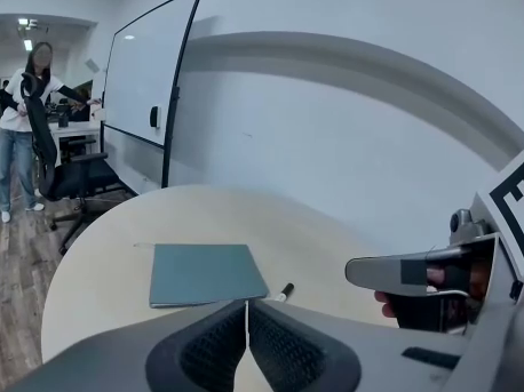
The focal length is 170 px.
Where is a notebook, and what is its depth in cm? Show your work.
Position in the image: (190, 273)
Edge pixels: (152, 276), (260, 276)
Size in the image = 260 - 152 = 108 px
True size: about 22.5 cm
Distance = focal length * true size / size in the image = 170 * 22.5 / 108 = 35.4 cm
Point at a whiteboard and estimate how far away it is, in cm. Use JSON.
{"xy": [149, 85], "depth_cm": 80.2}
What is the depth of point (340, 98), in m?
0.656
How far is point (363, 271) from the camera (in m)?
0.143
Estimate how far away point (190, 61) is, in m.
0.983
